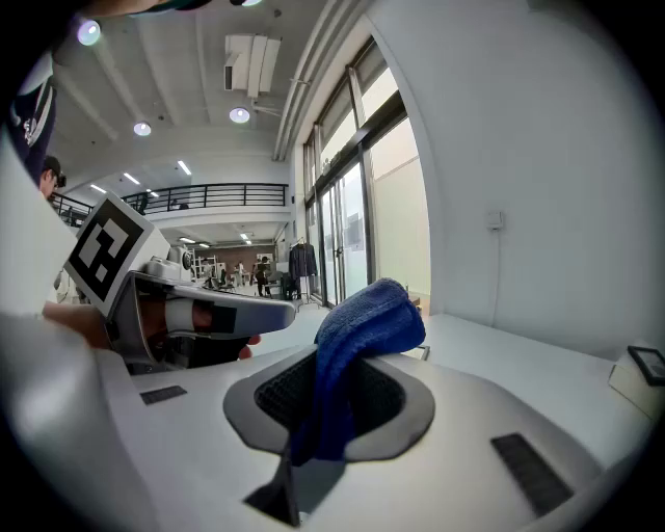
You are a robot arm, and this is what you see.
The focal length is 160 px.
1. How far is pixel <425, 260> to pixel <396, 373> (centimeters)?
Around 137.5cm, point to point.
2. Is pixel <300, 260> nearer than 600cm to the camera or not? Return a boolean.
true
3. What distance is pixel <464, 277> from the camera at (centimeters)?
It's about 67.7cm away.
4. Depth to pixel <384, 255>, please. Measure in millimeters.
1687mm.
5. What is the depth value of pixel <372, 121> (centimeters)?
Depth: 139.7cm.
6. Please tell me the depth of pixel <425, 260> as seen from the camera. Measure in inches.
It's about 47.7in away.
